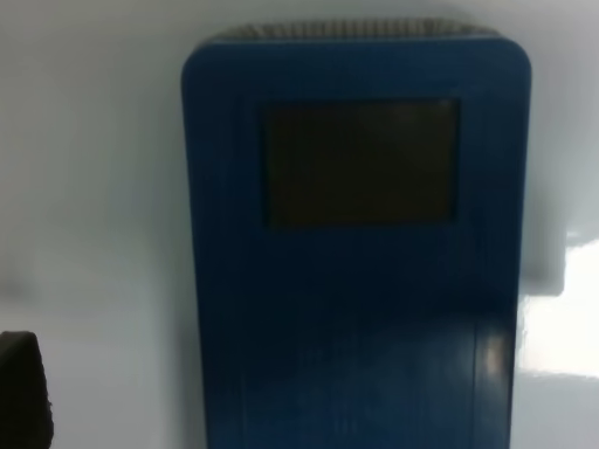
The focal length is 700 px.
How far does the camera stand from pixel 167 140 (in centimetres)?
14.1

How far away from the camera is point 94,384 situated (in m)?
0.151

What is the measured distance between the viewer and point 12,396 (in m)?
0.109

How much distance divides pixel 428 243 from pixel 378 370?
23 millimetres

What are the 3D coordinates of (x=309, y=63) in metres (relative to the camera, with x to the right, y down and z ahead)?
(0.001, -0.024, 0.103)

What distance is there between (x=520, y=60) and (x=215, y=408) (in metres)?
0.073

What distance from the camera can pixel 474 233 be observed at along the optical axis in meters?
0.110

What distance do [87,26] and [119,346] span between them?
65 millimetres

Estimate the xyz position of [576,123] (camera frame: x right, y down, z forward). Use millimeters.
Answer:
(54, -20, 137)

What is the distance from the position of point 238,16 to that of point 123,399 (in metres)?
0.082

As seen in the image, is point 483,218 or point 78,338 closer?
point 483,218

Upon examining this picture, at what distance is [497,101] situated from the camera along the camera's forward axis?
4.11 inches

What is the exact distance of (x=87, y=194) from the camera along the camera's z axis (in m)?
0.143

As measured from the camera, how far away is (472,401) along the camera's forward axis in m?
0.117

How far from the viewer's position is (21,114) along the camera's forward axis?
0.453 ft

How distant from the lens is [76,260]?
0.146 m

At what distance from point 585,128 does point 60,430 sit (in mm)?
127

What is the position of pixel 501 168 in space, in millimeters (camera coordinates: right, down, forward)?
(31, -9, 107)

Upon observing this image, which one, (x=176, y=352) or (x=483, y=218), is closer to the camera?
(x=483, y=218)
